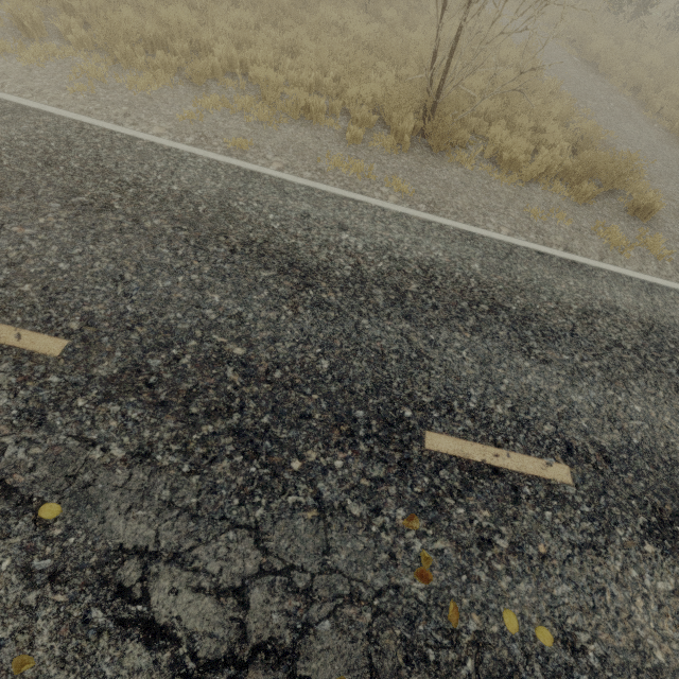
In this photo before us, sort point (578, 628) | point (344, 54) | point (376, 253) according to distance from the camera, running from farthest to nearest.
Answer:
point (344, 54) > point (376, 253) > point (578, 628)

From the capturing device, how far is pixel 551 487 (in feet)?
10.7

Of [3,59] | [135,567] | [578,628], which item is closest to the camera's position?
[135,567]

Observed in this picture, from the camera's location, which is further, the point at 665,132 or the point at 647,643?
the point at 665,132

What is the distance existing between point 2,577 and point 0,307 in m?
2.33

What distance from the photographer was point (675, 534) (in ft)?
10.6

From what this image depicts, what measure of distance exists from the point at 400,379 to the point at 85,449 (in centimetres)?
287

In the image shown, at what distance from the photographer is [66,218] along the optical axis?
395 cm

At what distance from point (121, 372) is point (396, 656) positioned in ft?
10.4

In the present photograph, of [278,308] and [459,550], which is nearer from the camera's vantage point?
[459,550]

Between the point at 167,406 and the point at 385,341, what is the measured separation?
2282 mm

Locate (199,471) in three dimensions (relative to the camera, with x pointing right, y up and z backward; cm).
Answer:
(-115, -109, -280)

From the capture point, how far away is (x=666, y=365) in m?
4.45

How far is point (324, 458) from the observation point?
3.03 m

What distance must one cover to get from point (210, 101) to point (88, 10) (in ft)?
11.6

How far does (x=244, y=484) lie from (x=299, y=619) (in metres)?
1.02

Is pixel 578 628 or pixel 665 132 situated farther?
pixel 665 132

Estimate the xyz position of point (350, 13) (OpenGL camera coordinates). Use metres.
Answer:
(0.29, 8.63, -8.98)

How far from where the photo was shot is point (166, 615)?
2.32 m

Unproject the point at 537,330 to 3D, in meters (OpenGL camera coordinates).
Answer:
(2.54, 0.12, -4.36)

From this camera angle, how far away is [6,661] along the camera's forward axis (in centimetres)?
210

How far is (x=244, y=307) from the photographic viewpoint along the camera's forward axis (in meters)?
3.73

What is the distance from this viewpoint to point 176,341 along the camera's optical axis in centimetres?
337
